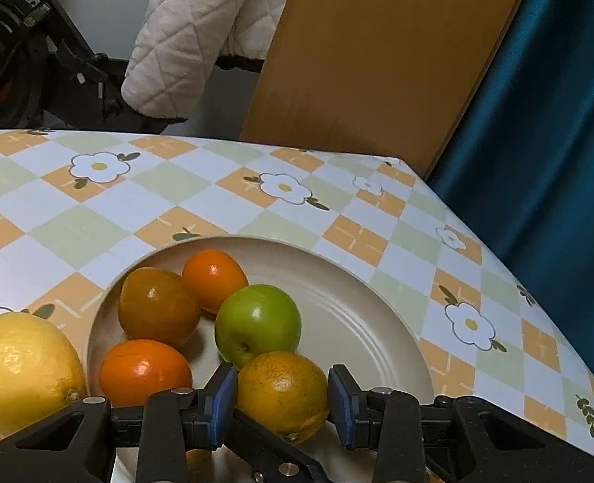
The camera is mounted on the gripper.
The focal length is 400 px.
What's the camera depth reading for the mottled yellow-orange fruit at pixel [284, 393] (cm)?

14.8

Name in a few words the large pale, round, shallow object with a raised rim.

a beige plate

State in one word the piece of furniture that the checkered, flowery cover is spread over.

table

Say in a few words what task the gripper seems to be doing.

picking up a fruit

